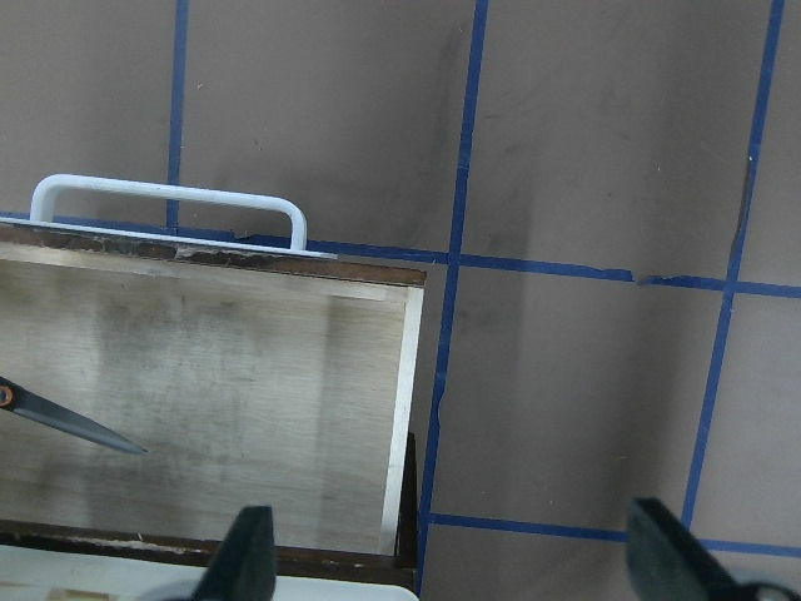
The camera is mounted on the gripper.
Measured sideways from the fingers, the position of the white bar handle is 23 cm left.
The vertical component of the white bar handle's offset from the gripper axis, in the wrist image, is 11 cm up.
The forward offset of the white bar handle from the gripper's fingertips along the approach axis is 20 cm.
